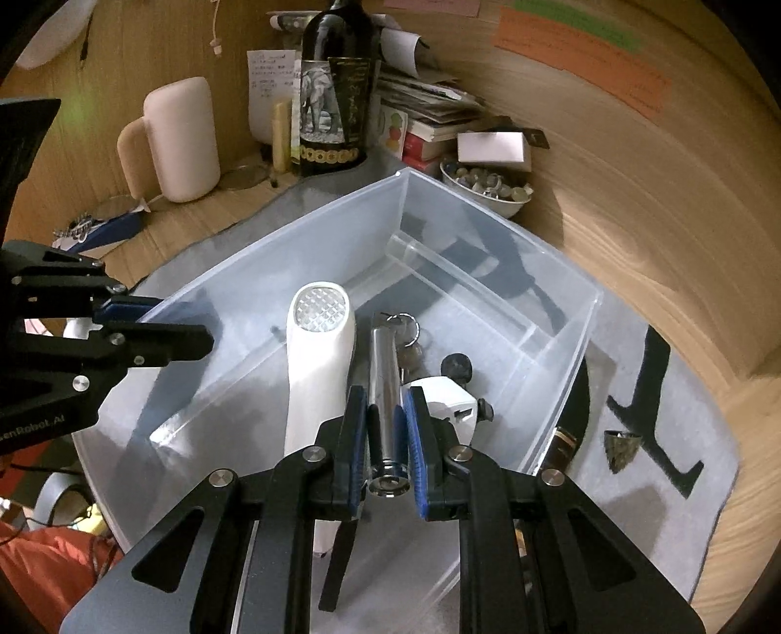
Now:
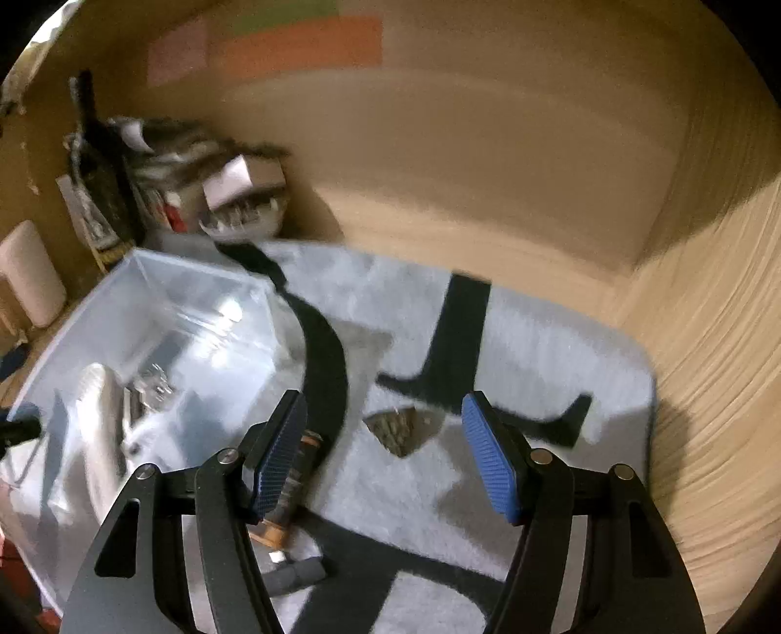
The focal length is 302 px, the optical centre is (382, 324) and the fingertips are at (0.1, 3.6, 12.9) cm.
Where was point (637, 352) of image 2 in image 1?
[735, 443]
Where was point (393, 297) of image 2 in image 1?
[617, 332]
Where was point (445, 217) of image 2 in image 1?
[651, 273]
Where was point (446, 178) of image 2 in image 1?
[667, 243]
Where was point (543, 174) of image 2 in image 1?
[728, 276]
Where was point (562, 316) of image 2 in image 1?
[705, 394]
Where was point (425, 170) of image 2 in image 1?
[655, 227]
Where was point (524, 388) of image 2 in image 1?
[676, 442]
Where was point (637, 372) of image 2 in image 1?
[732, 458]
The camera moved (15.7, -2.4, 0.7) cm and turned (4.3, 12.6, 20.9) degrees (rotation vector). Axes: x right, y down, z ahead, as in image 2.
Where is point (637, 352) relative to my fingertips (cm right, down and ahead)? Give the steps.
Same point in image 1: (735, 443)
Lens distortion: too large to triangulate
Estimated depth ~ 20.6 cm
Right of the camera ~ 23.8 cm
Down from the camera ~ 2.7 cm
Offset = (right, down, depth) - fingertips = (23.8, 2.7, 20.6) - (0.1, 3.6, 12.9) = (23.7, -0.9, 7.7) cm
If I closed now, would that point be between the fingertips? no
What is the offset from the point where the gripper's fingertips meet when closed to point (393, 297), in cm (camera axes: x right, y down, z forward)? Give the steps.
Same point in image 1: (617, 332)
Lens distortion: too large to triangulate
Estimated depth ~ 27.5 cm
Right of the camera = (x - centre x) * depth / focal length = (393 - 382) * 27.5 / 302 = 1.0 cm
Down from the camera = (y - centre y) * depth / focal length = (297 - 324) * 27.5 / 302 = -2.5 cm
Offset = (right, down, depth) - fingertips = (1.0, -2.5, 27.5) - (0.1, 3.6, 12.9) = (0.9, -6.1, 14.6) cm
If I closed now, would that point be between the fingertips? no
